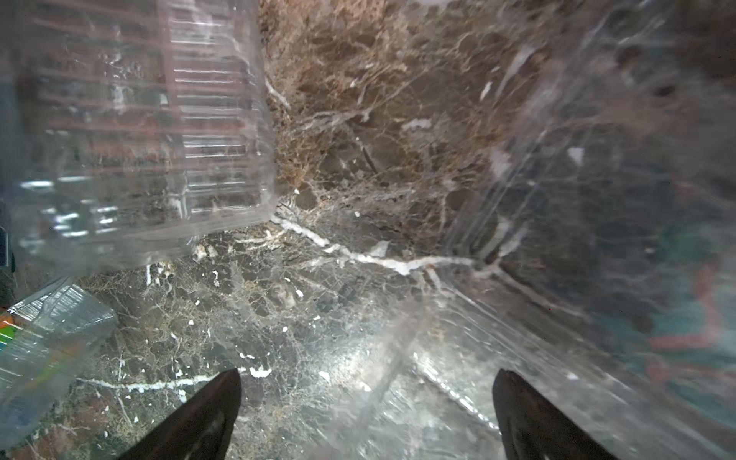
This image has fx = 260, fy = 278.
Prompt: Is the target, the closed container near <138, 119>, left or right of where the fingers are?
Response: left

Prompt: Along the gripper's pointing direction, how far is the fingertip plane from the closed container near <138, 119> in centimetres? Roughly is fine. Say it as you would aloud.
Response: nineteen centimetres

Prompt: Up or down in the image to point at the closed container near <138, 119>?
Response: up

